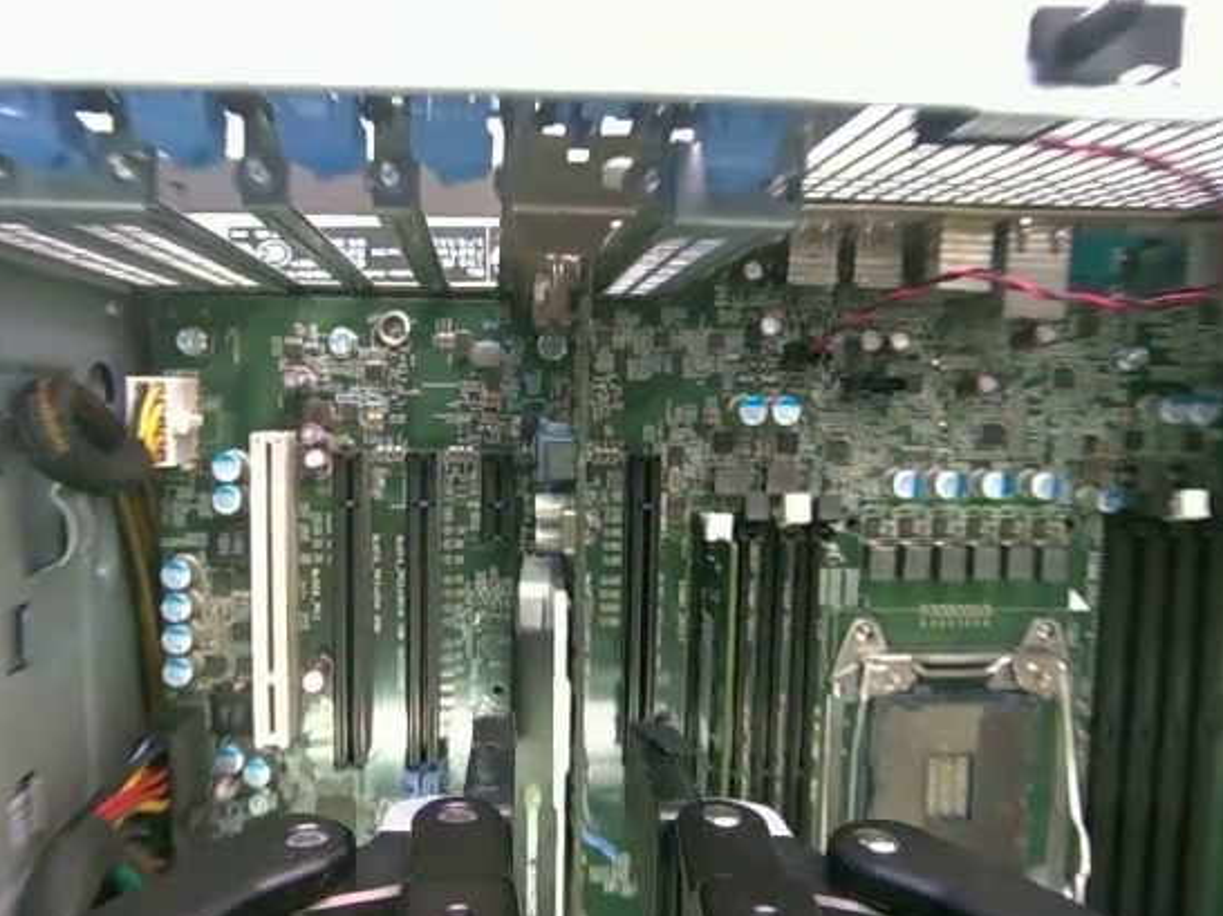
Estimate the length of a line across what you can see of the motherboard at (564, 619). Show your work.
True size ≈ 27.6 cm
Edge pixels: (167, 665), (1120, 557)
Size in the image = sqrt((1120 - 167)^2 + (665 - 557)^2) = 959 px
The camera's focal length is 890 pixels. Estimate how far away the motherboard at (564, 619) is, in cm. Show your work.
Depth = focal length * true size / size in the image = 890 * 27.6 / 959 = 25.6 cm
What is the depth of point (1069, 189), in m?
0.195
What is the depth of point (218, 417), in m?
0.245
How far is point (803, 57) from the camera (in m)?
0.098
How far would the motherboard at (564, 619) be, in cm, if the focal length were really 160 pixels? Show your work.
Depth = focal length * true size / size in the image = 160 * 27.6 / 959 = 4.6 cm
